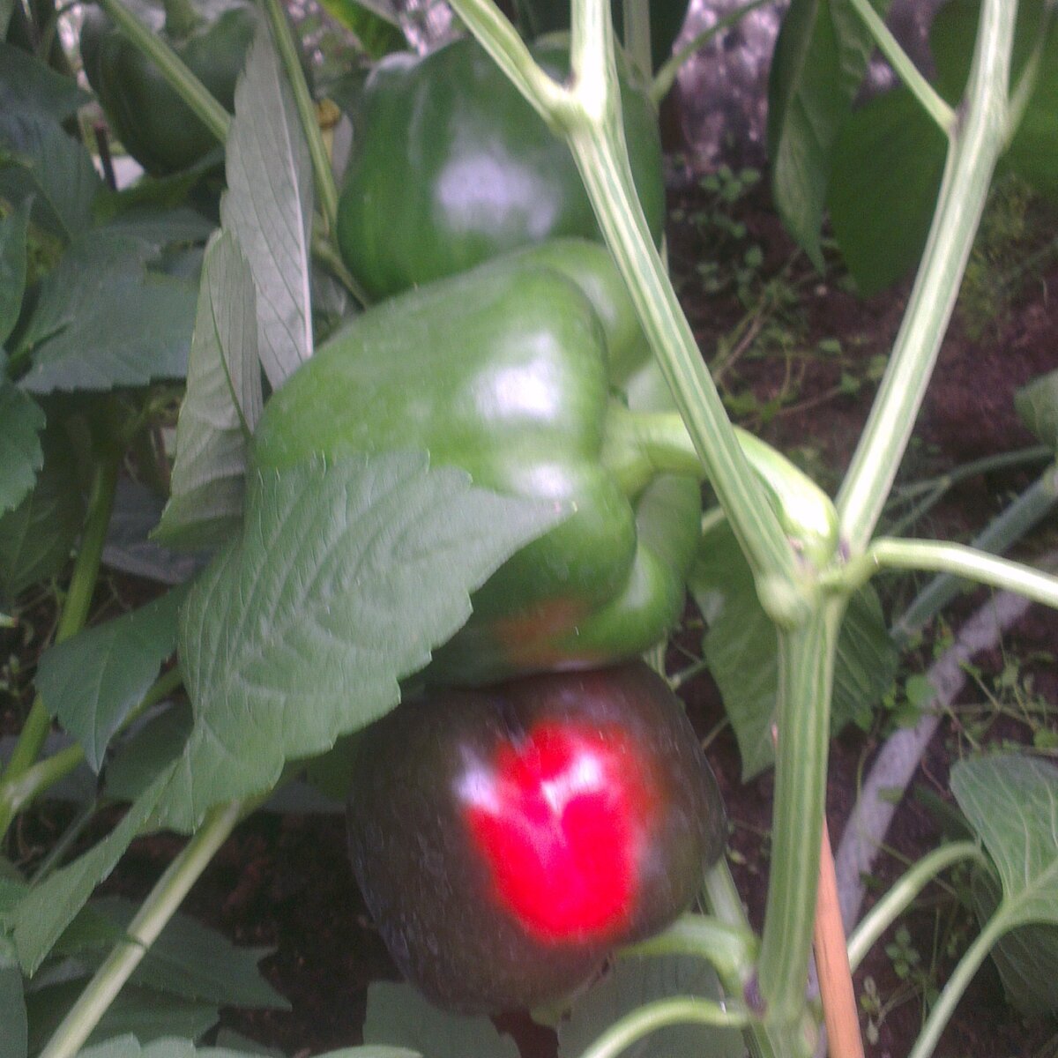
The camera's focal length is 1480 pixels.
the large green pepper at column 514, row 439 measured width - 9 centimeters
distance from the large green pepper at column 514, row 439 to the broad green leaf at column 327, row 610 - 6 centimeters
